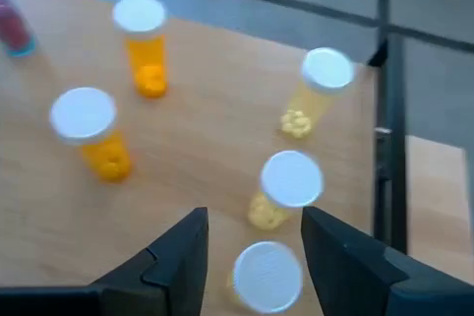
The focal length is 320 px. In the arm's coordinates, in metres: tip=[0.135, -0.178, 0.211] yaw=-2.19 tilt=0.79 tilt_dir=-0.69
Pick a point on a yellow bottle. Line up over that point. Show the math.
Yellow bottle: at (83, 113)
Spot straight below the gripper: (237, 254)
Error right in the picture ≈ -0.075 m
Error up in the picture ≈ 0.050 m
Picture right, in the arm's axes = (cos(yaw), sin(yaw)) = (cos(-2.19), sin(-2.19)) = (-0.580, -0.814)
Picture up, in the arm's axes = (-sin(yaw), cos(yaw)) = (0.814, -0.580)
Move = error right × picture right + error up × picture up = -0.075 × (-0.580, -0.814) + 0.050 × (0.814, -0.580) = (0.084, 0.032) m
Target = tip + move = (0.135, -0.178) + (0.084, 0.032) = (0.219, -0.146) m
Distance to move = √(0.084² + 0.032²) = 0.090 m
Lined up already (within 0.02 m)? 0.090 ≥ 0.02, so no
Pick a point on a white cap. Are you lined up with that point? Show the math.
White cap: at (266, 269)
Spot straight below the gripper: (237, 254)
Error right in the picture ≈ 0.005 m
Error up in the picture ≈ -0.015 m
Picture right, in the arm's axes = (cos(yaw), sin(yaw)) = (cos(-2.19), sin(-2.19)) = (-0.580, -0.814)
Picture up, in the arm's axes = (-sin(yaw), cos(yaw)) = (0.814, -0.580)
Move = error right × picture right + error up × picture up = 0.005 × (-0.580, -0.814) + (-0.015) × (0.814, -0.580) = (-0.015, 0.005) m
Target = tip + move = (0.135, -0.178) + (-0.015, 0.005) = (0.120, -0.173) m
Distance to move = √((-0.015)² + 0.005²) = 0.016 m
Lined up (within 0.02 m)? 0.016 < 0.02, so yes
